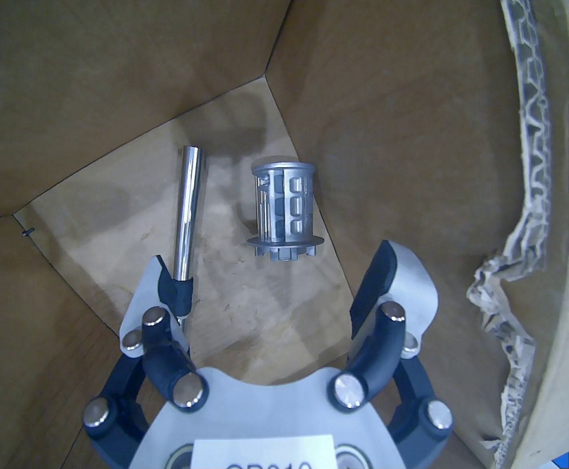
distance from the surface at (194,349) to the surface at (187,105) is roughly 215 millimetres
Subtracting the depth of the surface at (62,431) from that of the surface at (341,341) gives 142 millimetres.
The surface at (194,349) is at a depth of 211 millimetres.
In this photo, of the surface at (187,105) and the surface at (320,74), the one closer to the camera is the surface at (320,74).
The estimated depth of the surface at (44,305) from the camera is 143 millimetres.
Along the camera's viewing axis, the surface at (189,168) is 154 millimetres out.
